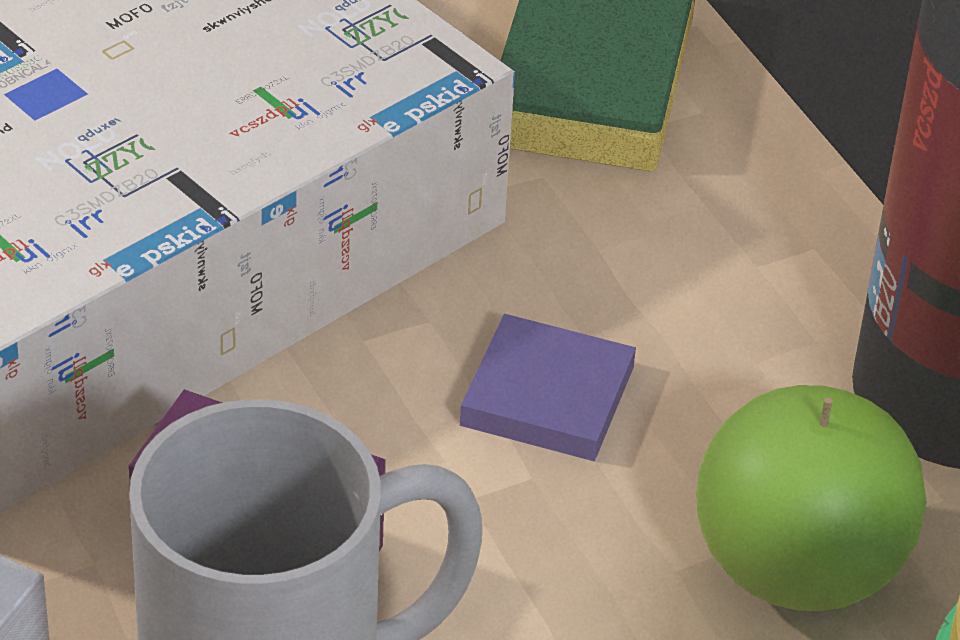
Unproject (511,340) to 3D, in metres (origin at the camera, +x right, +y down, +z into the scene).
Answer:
(0.011, 0.007, 0.978)

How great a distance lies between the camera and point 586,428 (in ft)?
3.117

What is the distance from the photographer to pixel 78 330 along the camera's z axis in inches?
35.43

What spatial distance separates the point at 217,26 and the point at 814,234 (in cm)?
22.4

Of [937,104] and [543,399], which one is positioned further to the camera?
[543,399]

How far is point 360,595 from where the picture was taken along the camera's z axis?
0.796m

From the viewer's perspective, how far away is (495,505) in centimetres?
93.7

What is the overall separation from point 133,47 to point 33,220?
0.092m

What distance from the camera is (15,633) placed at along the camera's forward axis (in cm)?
84.0

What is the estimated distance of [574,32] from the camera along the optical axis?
1075 mm

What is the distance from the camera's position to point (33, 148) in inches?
37.23

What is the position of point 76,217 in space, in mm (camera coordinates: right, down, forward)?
(-128, -32, 923)

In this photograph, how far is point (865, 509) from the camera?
0.868m

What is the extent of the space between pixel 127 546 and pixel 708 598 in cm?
18.3

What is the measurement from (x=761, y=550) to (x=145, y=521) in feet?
0.651

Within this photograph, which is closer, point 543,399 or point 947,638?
point 947,638

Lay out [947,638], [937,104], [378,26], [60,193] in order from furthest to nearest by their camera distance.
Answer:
[378,26]
[60,193]
[937,104]
[947,638]

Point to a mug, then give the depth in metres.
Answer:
(280,519), 0.845 metres
